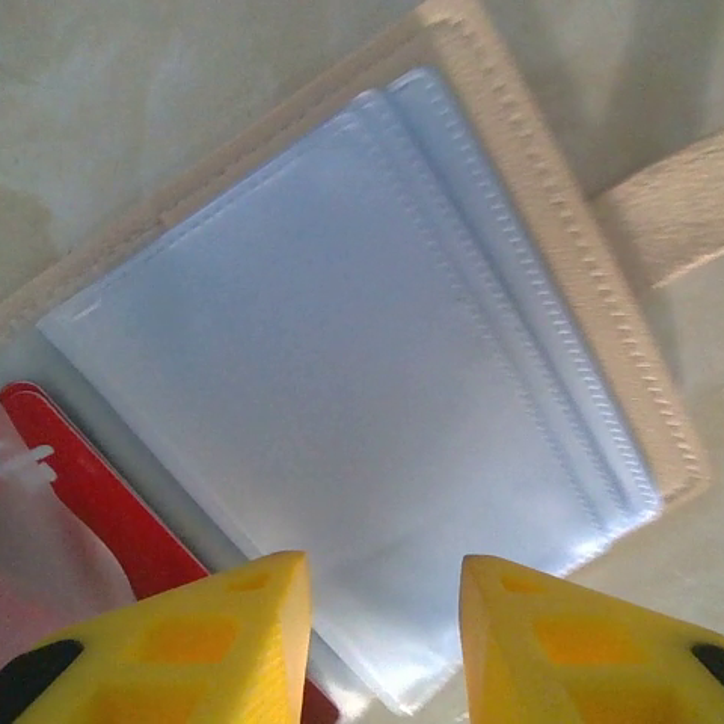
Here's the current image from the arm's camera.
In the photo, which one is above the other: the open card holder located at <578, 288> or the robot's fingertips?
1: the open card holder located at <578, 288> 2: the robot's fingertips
1: the open card holder located at <578, 288>
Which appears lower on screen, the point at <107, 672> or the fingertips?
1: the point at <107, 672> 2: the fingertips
1: the point at <107, 672>
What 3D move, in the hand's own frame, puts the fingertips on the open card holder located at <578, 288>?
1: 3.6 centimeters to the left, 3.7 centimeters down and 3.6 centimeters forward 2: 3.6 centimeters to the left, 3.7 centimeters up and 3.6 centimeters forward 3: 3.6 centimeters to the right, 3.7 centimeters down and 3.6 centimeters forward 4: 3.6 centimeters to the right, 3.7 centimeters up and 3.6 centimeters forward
4: 3.6 centimeters to the right, 3.7 centimeters up and 3.6 centimeters forward
